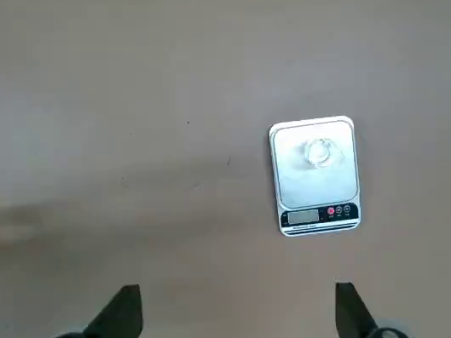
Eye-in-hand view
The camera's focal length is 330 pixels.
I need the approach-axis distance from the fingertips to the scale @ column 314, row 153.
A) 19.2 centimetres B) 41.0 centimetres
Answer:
B
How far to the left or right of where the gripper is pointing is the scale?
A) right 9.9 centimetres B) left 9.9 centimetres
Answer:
A
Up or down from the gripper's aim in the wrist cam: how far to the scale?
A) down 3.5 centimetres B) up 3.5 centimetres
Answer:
B
